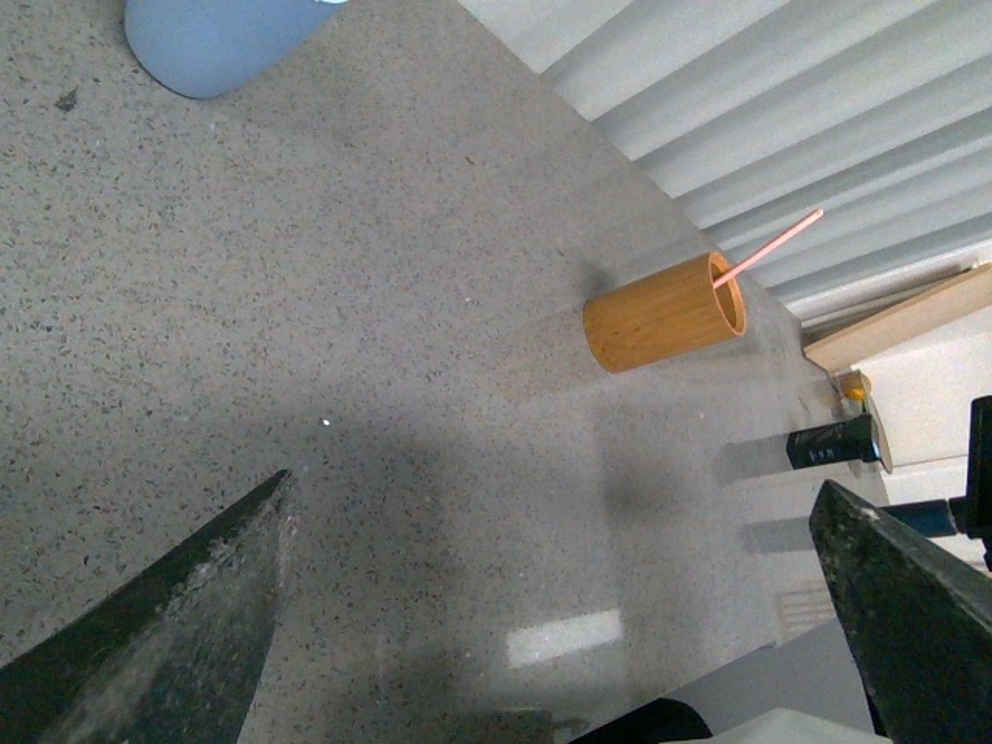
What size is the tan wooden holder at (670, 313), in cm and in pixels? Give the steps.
Real size ≈ 14.4 cm
Opposite edges: (587, 340), (739, 289)
Size in pixels = √((739 - 587)² + (340 - 289)²) = 160 px
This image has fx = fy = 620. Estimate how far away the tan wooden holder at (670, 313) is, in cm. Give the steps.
Depth = focal length · real size / size in pixels = 620 · 14.4 / 160 = 55.8 cm
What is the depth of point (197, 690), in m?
0.072
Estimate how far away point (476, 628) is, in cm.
37.2
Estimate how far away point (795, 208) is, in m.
0.963
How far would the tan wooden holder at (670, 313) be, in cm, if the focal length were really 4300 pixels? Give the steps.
Depth = focal length · real size / size in pixels = 4300 · 14.4 / 160 = 387.0 cm
